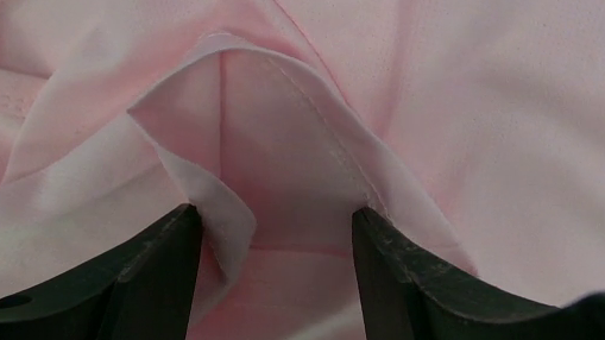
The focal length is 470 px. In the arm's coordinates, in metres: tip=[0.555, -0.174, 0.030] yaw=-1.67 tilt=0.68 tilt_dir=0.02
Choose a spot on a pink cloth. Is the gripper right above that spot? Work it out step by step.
Pink cloth: at (282, 50)
Where the gripper would land: (276, 209)
Gap right in the image ≈ 0.002 m
Gap up in the image ≈ 0.049 m
Image right, in the arm's axes = (cos(yaw), sin(yaw)) = (cos(-1.67), sin(-1.67)) = (-0.099, -0.995)
Image up, in the arm's axes = (-sin(yaw), cos(yaw)) = (0.995, -0.099)
Move = gap right × image right + gap up × image up = 0.002 × (-0.099, -0.995) + 0.049 × (0.995, -0.099) = (0.049, -0.007) m
Target = tip + move = (0.555, -0.174) + (0.049, -0.007) = (0.604, -0.181) m
Length of the move = √(0.049² + (-0.007)²) = 0.049 m
Lined up (within 0.02 m)? 0.049 ≥ 0.02, so no
